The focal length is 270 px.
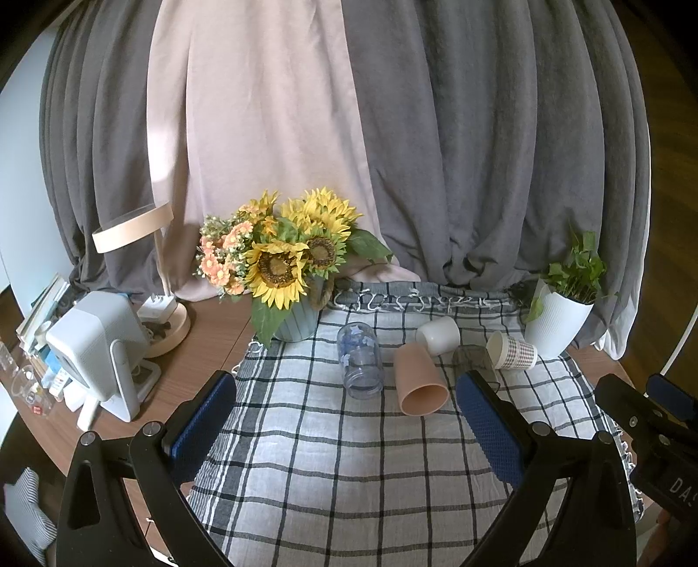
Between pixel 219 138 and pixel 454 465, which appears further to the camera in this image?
pixel 219 138

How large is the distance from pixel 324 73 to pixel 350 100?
64mm

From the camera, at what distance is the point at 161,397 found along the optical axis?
1.103 feet

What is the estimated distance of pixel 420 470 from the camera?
254 mm

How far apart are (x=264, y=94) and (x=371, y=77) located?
0.18 metres

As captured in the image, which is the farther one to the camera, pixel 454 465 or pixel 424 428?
pixel 424 428

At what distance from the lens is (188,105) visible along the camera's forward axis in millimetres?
310

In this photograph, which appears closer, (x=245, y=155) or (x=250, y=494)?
(x=250, y=494)

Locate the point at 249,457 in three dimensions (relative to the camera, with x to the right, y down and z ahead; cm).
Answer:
(-11.6, 19.5, 26.6)

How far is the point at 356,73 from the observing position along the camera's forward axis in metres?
0.32

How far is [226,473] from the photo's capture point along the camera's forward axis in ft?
0.80

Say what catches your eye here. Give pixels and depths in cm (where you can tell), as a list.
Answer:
- checked cloth [349, 470]: 26.0 cm
- sunflower vase [292, 278]
- white appliance [93, 344]
- smoky grey square cup [472, 357]
- white cup [437, 334]
- peach cup [419, 380]

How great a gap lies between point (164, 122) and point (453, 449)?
66.2 cm

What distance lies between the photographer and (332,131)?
1.244ft

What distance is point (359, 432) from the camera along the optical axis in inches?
11.79

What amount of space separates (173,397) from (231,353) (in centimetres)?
12.9

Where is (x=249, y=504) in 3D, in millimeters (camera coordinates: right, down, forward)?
(-106, 229, 213)

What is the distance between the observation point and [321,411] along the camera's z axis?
12.80 inches
